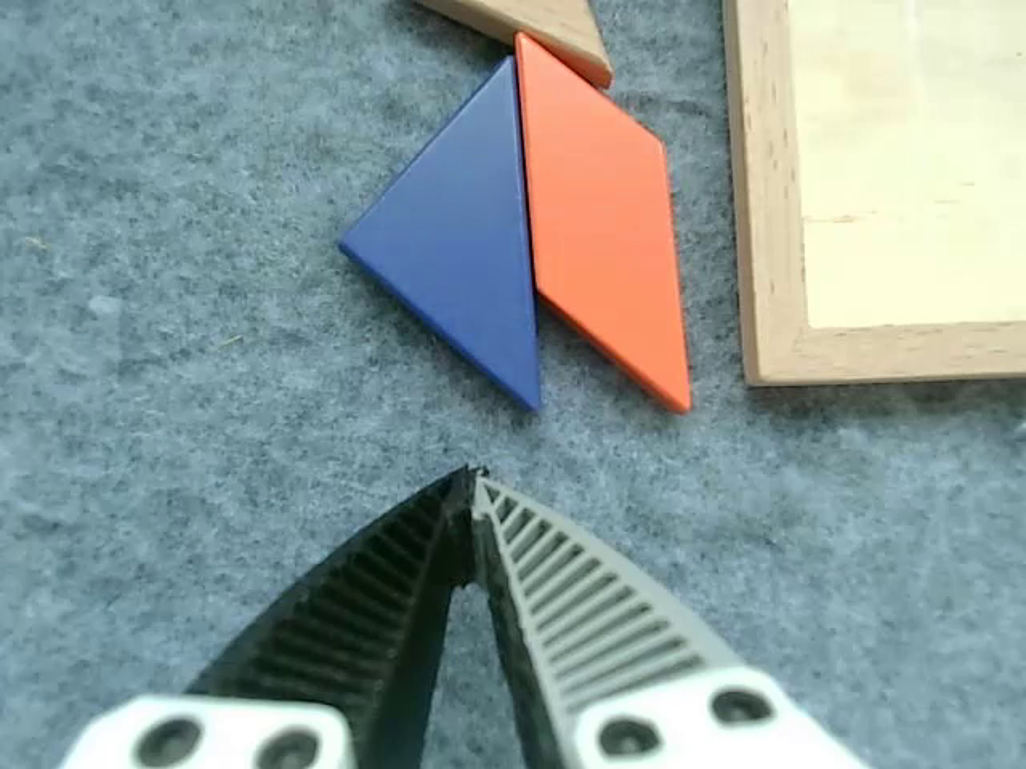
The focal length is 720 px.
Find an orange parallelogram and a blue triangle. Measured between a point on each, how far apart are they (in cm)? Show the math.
Orange parallelogram: pixel (600, 207), depth ≈ 12.8 cm
Blue triangle: pixel (443, 239), depth ≈ 12.7 cm
Difference in the image plane ≈ 2.8 cm
Depth difference = 12.8 - 12.7 = 0.1 cm
Distance = √(difference in the image plane² + depth difference²) = √(2.8² + 0.1²) = 2.8 cm
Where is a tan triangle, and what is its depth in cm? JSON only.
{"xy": [561, 24], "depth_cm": 13.1}
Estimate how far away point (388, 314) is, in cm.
13.6
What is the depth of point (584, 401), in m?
0.134
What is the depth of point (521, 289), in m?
0.126
